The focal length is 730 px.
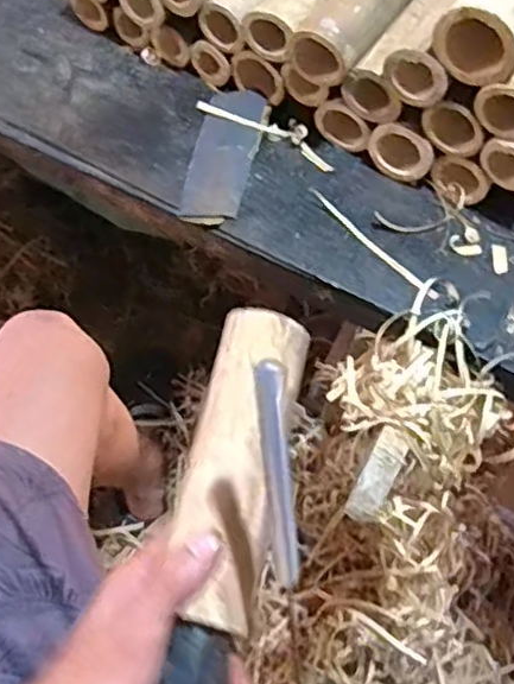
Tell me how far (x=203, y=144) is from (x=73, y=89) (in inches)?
5.40

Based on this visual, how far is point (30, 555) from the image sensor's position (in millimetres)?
516

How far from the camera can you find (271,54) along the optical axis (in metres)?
0.570

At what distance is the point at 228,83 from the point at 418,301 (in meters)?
0.266

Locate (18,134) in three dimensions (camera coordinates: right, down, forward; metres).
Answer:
(-0.205, -0.178, 0.608)

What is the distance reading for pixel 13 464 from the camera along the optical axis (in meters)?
0.525

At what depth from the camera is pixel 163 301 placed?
113.4 cm

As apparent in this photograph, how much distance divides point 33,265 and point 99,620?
2.596 ft

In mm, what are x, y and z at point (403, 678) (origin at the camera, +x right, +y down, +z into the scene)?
(143, 323, 779)

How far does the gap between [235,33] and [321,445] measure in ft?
1.510

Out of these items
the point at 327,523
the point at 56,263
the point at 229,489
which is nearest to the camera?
the point at 229,489

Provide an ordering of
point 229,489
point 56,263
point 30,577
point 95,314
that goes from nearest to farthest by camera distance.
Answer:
point 229,489
point 30,577
point 56,263
point 95,314

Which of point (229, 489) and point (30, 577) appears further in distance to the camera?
point (30, 577)

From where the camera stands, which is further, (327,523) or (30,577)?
(327,523)

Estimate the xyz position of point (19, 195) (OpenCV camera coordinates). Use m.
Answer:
(-0.365, -0.226, 1.103)

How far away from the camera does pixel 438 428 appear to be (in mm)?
515

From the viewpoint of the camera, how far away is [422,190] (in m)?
0.580

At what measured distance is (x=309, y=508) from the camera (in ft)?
2.646

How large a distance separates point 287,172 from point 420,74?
0.446ft

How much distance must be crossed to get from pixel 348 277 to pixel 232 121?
17.9 centimetres

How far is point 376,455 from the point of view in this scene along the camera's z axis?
0.507m

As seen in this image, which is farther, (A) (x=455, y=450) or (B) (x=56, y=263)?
(B) (x=56, y=263)

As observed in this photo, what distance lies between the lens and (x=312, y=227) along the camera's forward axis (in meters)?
0.563
